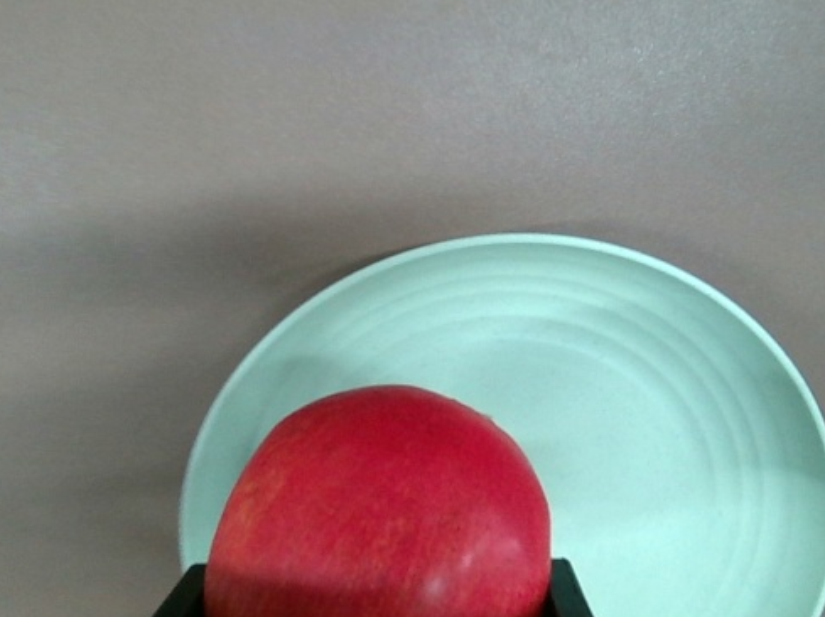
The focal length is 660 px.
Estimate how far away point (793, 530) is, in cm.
21.9
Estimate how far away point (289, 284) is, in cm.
22.1
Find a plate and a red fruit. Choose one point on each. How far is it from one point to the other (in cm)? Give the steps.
Plate: at (668, 427), depth ≈ 22.3 cm
Red fruit: at (380, 562), depth ≈ 11.5 cm
Gap in the image plane ≈ 9.2 cm
Depth gap = 22.3 − 11.5 = 10.8 cm
Distance = √(gap in the image plane² + depth gap²) = √(9.2² + 10.8²) = 14.2 cm
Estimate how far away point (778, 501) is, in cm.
21.9
